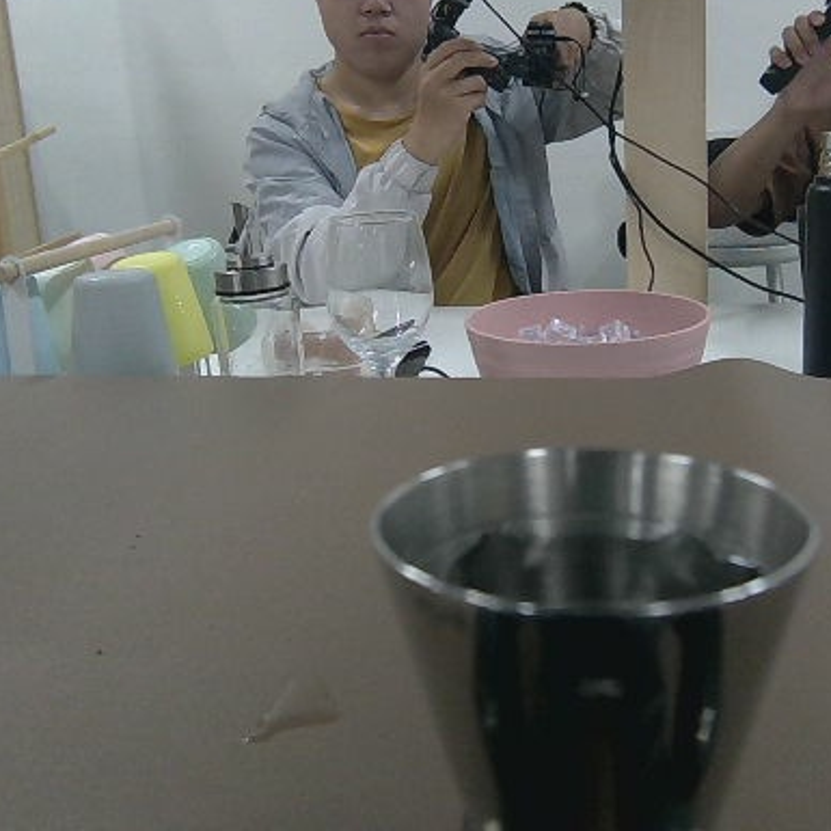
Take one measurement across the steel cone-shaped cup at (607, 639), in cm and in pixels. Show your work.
True size ≈ 6.6 cm
Edges: (409, 639), (778, 639)
Apparent size = 778 - 409 = 369 px
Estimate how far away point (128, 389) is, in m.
0.64
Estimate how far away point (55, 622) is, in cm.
34.7
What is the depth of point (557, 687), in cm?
15.0
